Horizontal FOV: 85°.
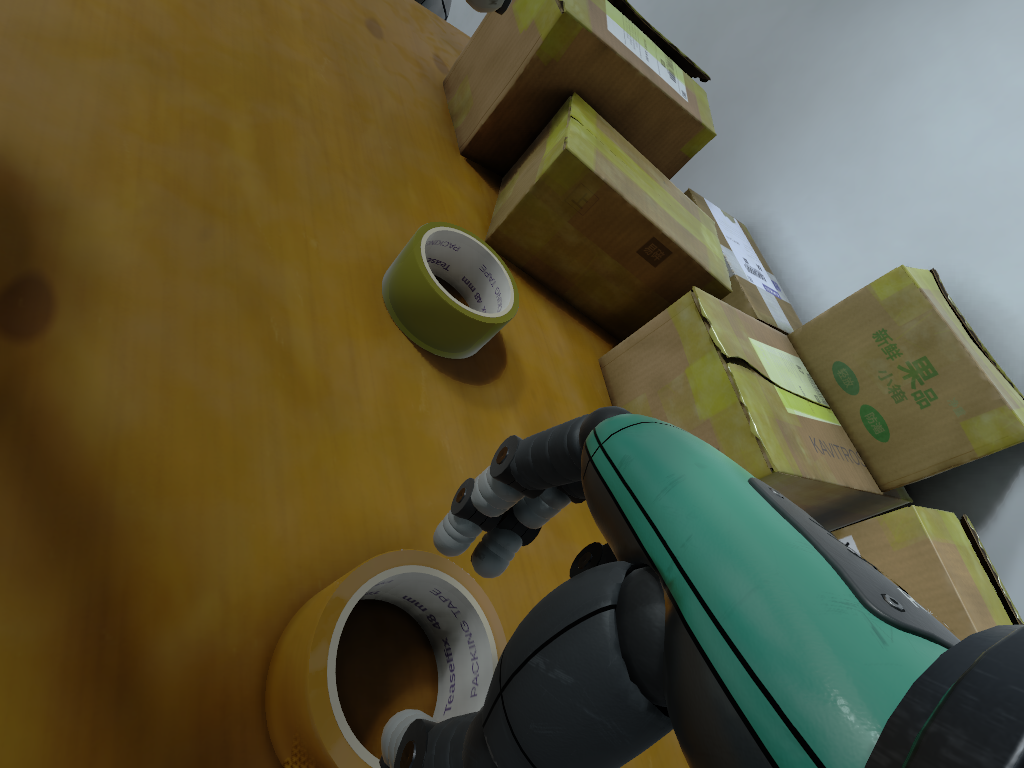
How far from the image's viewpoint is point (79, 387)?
25.4 centimetres

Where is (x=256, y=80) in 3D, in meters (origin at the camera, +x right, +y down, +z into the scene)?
(-0.205, -0.243, 0.445)

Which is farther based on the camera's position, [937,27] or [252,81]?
[937,27]

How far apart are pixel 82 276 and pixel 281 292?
101 mm

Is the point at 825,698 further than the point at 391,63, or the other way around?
the point at 391,63

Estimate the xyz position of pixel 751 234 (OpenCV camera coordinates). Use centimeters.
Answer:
(32.5, -20.3, 75.4)

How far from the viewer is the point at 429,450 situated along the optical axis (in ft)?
1.19

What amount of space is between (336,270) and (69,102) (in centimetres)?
17.4

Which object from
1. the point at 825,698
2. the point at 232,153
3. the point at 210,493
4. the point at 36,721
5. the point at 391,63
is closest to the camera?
the point at 825,698

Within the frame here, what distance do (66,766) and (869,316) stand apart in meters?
0.62

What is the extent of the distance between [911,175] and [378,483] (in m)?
0.67

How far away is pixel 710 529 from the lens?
0.09 m

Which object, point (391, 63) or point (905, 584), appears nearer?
point (905, 584)

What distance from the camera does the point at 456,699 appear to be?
0.27 m

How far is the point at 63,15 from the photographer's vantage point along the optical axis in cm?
35.8

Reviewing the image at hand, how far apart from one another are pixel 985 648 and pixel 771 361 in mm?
485

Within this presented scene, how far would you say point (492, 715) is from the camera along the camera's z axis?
10.5cm

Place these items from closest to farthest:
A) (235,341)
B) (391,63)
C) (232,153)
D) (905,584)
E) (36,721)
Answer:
(36,721)
(235,341)
(232,153)
(905,584)
(391,63)

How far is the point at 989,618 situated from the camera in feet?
1.33

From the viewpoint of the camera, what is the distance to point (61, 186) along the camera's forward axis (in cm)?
29.8

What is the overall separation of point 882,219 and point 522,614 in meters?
0.61

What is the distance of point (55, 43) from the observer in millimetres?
343

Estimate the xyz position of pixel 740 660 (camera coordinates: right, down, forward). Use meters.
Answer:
(0.030, 0.036, 0.073)
